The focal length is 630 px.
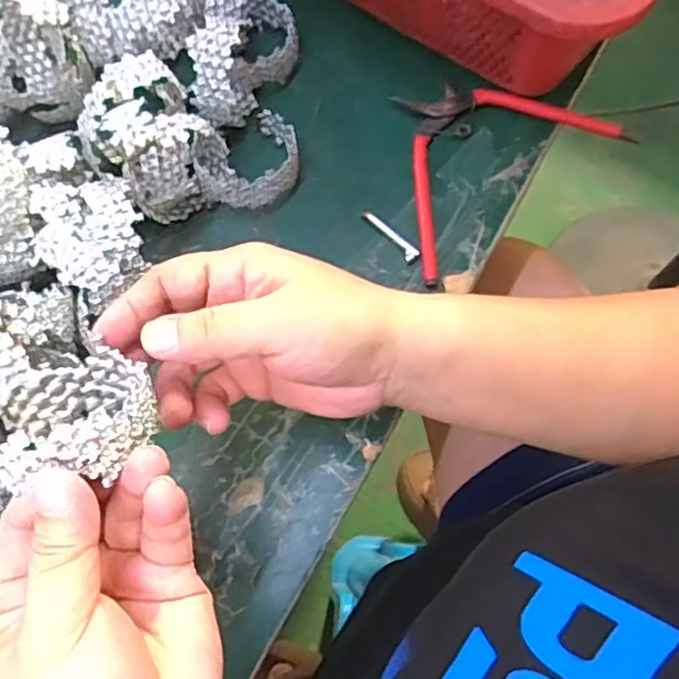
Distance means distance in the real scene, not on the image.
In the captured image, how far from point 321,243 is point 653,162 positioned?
1.032m

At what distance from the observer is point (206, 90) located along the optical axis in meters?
0.366

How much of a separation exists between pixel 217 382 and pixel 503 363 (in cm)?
12.7

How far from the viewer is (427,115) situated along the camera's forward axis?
403mm

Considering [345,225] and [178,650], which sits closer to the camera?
[178,650]

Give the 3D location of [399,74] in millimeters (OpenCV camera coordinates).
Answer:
(40, -174, 417)

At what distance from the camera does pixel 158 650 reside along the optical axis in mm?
213

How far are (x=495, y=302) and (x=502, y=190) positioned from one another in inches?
5.38

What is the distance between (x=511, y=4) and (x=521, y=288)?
225 millimetres

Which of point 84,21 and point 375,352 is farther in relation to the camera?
point 84,21

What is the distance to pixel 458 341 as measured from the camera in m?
0.258

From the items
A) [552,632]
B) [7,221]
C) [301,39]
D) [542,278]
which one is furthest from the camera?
[542,278]

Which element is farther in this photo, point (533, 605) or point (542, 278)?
point (542, 278)

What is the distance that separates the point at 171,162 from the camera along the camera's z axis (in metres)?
0.387

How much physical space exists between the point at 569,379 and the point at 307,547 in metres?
0.155

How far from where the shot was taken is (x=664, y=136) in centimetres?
115.7

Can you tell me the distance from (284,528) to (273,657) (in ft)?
1.831

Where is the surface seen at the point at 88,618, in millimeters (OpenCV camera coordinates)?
(-78, 87, 194)

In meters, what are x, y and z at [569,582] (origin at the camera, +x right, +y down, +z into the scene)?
(0.075, 0.079, 0.206)

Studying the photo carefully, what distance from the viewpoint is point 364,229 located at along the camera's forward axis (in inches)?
14.98

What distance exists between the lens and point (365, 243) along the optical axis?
0.379 meters

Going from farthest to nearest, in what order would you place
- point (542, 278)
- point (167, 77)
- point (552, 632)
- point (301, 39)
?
1. point (542, 278)
2. point (301, 39)
3. point (167, 77)
4. point (552, 632)

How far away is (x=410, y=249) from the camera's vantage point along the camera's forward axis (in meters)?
0.373
